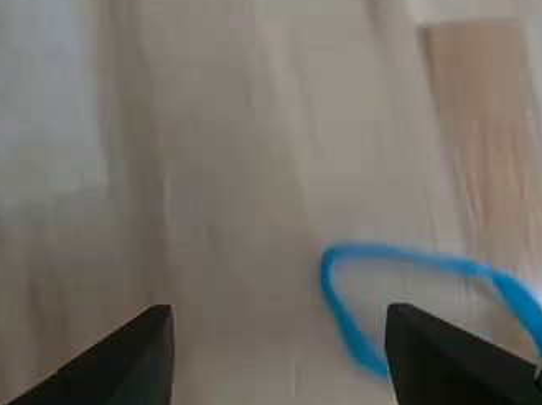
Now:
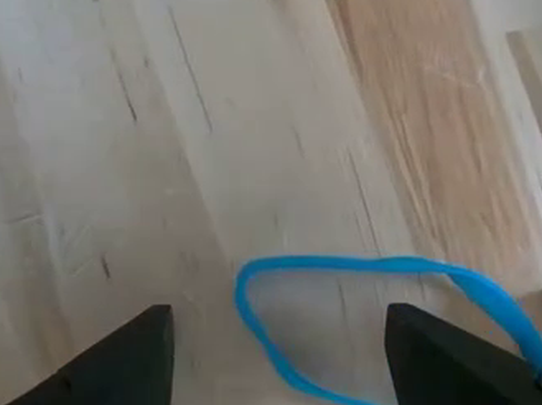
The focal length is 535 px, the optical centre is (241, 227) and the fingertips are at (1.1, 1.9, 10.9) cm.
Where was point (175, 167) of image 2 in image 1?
[279, 153]
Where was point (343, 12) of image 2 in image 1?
[428, 45]
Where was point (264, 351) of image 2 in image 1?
[338, 327]
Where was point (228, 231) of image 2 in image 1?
[318, 216]
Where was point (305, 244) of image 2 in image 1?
[380, 238]
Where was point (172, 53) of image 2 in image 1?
[285, 53]
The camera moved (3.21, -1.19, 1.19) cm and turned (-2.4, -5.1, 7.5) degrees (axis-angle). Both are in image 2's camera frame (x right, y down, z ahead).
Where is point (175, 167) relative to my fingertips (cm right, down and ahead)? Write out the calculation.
Same point in image 1: (279, 153)
Lens distortion: small
Corrected for the turn = (279, 153) rotated by (2.4, 5.1, -7.5) degrees = (316, 122)
Parallax in x = 316 - 175 = 141 px
Pixels from centre = 316 - 241 = 75 px
Depth = (focal length * move right - pixels from centre * move ahead) / parallax = (535 * 3.21 - 75 * 1.19) / 141 = (1717.35 - 89.25) / 141 = 1628.1 / 141 = 11.5 cm
Right of the camera = (x - centre x) * depth / focal length = (175 - 241) * 11.5 / 535 = -1.4 cm
Down from the camera = (y - centre y) * depth / focal length = (167 - 227) * 11.5 / 535 = -1.3 cm
Offset = (right, down, depth) - fingertips = (-1.4, -1.3, 11.5) - (1.1, 1.9, 10.9) = (-2.5, -3.2, 0.6) cm
Would closing now pinch that exact spot? no
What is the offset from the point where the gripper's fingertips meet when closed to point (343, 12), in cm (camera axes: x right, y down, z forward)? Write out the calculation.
Same point in image 1: (428, 45)
Lens distortion: small
Corrected for the turn = (428, 45) rotated by (2.4, 5.1, -7.5) degrees = (458, -15)
Parallax in x = 458 - 343 = 115 px
Pixels from centre = 458 - 241 = 217 px
Depth = (focal length * move right - pixels from centre * move ahead) / parallax = (535 * 3.21 - 217 * 1.19) / 115 = (1717.35 - 258.23) / 115 = 1459.12 / 115 = 12.7 cm
Right of the camera = (x - centre x) * depth / focal length = (343 - 241) * 12.7 / 535 = 2.4 cm
Down from the camera = (y - centre y) * depth / focal length = (12 - 227) * 12.7 / 535 = -5.1 cm
Offset = (right, down, depth) - fingertips = (2.4, -5.1, 12.7) - (1.1, 1.9, 10.9) = (1.3, -7.0, 1.8) cm
Would closing now pinch that exact spot? no
